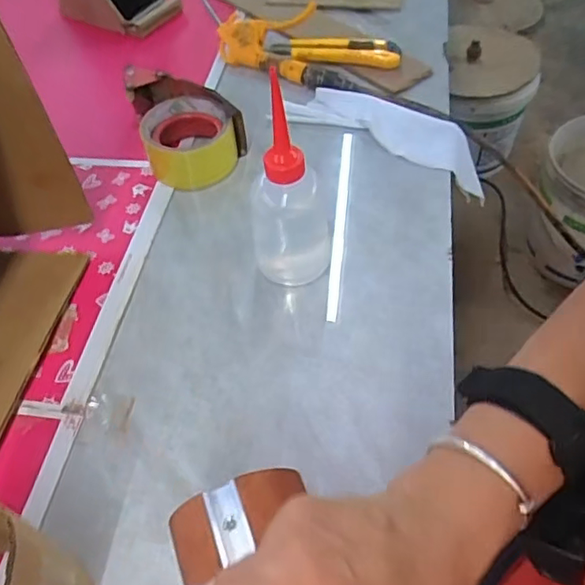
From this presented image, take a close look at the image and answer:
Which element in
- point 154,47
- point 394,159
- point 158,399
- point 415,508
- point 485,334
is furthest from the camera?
point 485,334

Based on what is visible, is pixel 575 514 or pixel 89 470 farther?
pixel 89 470

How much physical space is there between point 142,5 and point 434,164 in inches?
18.70

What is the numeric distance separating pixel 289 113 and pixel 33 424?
16.03 inches

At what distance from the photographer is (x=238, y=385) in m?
0.43

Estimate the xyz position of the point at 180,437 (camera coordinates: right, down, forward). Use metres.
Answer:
(-0.080, 0.104, 0.412)

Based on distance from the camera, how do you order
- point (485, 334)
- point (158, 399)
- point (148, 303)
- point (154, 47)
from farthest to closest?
point (485, 334) > point (154, 47) > point (148, 303) > point (158, 399)

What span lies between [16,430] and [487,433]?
0.33 meters

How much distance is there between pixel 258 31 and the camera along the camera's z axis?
692mm

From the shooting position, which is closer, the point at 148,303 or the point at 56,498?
the point at 56,498

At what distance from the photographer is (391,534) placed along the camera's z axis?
242 millimetres

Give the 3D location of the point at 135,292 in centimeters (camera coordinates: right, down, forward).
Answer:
(-13.6, 0.0, 49.5)

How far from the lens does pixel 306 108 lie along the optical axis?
2.100 ft

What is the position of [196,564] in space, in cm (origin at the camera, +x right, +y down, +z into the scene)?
(-5.0, 14.2, 30.0)

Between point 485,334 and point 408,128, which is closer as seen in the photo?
point 408,128

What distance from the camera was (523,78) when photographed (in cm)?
148.0

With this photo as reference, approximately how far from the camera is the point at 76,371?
1.469ft

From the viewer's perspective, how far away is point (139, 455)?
1.337 ft

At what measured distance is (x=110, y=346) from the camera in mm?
463

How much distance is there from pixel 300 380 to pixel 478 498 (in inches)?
7.87

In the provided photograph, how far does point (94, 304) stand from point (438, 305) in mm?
289

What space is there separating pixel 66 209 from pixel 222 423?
0.801ft

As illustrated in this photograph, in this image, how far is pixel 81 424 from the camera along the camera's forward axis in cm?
42.4
